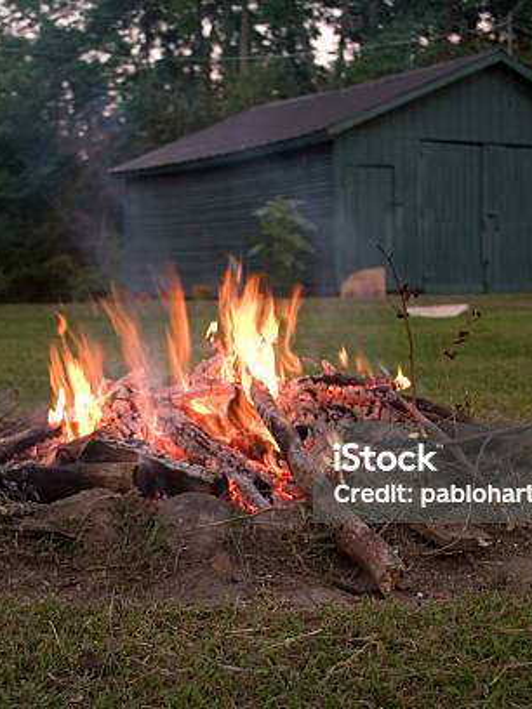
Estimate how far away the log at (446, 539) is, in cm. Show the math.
Edge pixels: (414, 533), (491, 538)
Physical size ~ 26.4 cm
Size in the image = sqrt((491 - 414)**2 + (538 - 533)**2) = 77 px
Focal length ~ 1130 px
Depth = focal length * physical size / size in the image = 1130 * 26.4 / 77 = 387.4 cm
